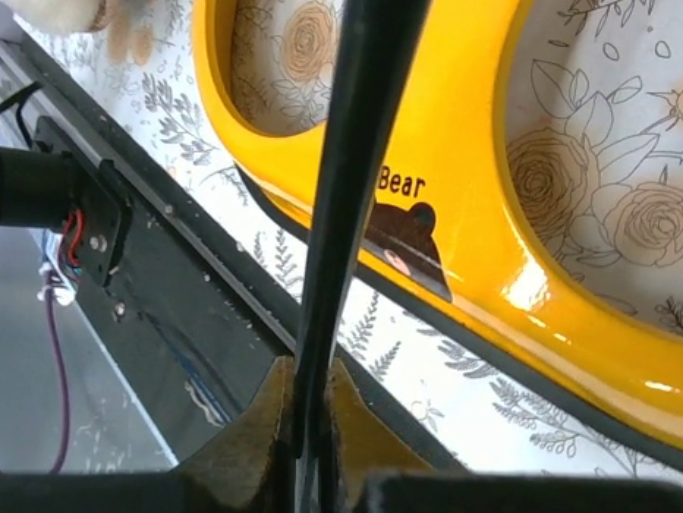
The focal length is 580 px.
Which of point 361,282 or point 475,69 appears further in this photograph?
point 361,282

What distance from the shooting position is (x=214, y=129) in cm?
27.7

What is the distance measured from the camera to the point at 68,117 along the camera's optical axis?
0.50 m

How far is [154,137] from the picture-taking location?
0.40m

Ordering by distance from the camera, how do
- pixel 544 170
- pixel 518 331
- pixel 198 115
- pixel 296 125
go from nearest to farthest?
pixel 518 331
pixel 544 170
pixel 296 125
pixel 198 115

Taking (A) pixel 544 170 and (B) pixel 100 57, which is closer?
(A) pixel 544 170

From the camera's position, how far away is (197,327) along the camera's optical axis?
0.35m

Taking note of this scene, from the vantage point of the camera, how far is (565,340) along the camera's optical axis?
0.16 m

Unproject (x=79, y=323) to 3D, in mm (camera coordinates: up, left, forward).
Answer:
(-57, 223, 475)

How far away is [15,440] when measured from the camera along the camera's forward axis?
1.951 feet

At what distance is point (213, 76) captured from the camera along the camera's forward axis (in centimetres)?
27.8

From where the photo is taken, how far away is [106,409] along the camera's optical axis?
44.0 cm

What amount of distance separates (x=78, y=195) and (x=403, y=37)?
459 mm

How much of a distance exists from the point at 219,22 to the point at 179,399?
22.6 centimetres

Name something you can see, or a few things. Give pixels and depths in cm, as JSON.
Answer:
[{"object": "pole", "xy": [351, 161], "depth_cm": 6.2}]

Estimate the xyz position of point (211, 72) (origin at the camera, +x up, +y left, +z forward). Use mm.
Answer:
(88, 62, 279)

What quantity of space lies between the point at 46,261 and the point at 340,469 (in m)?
0.53

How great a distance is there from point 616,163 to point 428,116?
0.06 m
